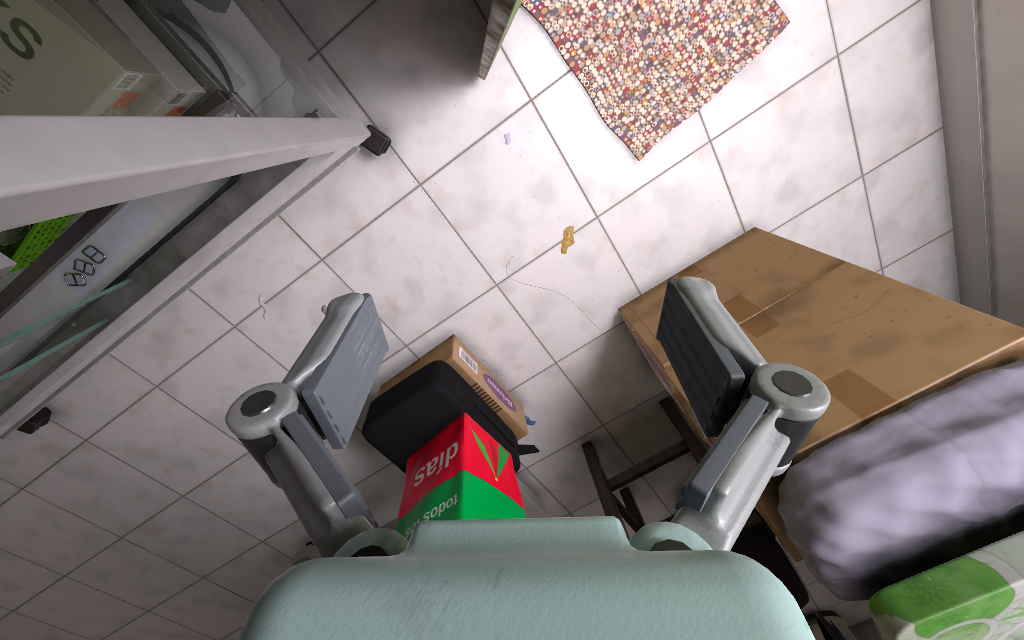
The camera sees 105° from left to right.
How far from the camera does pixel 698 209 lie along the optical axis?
975 millimetres

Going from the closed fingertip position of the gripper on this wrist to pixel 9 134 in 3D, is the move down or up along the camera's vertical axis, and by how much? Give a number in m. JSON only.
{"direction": "up", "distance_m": 0.077}

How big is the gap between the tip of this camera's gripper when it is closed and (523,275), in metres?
0.88

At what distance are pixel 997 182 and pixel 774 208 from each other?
47.0cm

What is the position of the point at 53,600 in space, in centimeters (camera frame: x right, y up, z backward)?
(-162.1, -99.2, -139.4)

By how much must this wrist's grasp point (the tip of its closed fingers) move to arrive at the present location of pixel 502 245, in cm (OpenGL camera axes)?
(-2.6, 18.1, -83.2)

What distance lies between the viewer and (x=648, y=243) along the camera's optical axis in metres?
1.00

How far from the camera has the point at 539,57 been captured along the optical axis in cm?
79.9

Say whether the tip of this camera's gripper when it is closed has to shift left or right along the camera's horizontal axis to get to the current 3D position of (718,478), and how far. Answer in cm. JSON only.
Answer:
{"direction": "right", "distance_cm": 3.6}

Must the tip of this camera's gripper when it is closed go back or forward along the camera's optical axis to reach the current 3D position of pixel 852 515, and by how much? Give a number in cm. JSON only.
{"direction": "forward", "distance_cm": 34.2}

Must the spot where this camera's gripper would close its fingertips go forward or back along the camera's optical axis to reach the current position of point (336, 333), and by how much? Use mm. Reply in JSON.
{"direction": "back", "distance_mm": 23}

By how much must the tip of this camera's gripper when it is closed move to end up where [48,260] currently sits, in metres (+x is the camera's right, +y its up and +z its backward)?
(-0.544, 0.067, -0.324)

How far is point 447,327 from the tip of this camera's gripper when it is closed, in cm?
93.6

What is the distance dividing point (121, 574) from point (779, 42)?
247.2 centimetres

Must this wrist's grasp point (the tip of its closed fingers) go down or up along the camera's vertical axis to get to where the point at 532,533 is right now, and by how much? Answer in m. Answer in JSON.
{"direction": "down", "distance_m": 0.034}

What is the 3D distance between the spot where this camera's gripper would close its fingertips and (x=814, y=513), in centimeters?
59.2

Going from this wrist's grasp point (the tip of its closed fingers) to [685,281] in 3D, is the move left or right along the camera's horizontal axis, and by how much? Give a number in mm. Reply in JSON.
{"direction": "right", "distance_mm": 51}

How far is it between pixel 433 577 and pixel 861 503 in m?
0.64

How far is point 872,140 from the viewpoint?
94.0 centimetres

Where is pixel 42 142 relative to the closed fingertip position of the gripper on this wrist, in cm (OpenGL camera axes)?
(-21.6, 7.8, -4.3)
